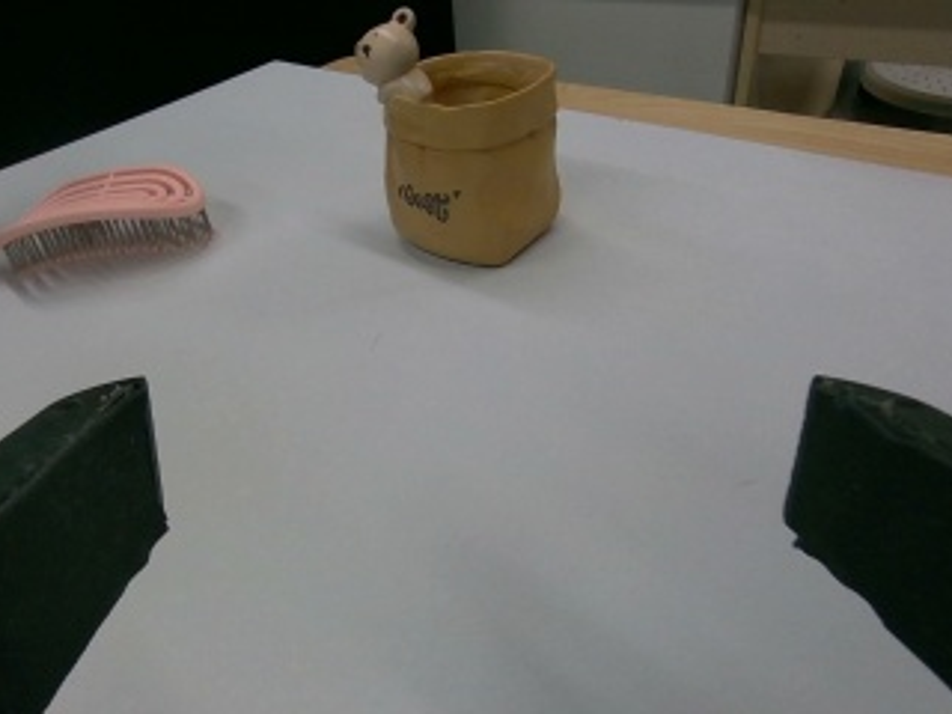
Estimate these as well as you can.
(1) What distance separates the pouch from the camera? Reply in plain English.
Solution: It's 27.0 centimetres away.
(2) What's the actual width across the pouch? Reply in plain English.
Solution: 7.7 centimetres wide.
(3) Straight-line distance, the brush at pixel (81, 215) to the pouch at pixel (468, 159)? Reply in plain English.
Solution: They're about 22.5 centimetres apart.
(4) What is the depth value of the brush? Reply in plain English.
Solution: Close to 35.8 centimetres.
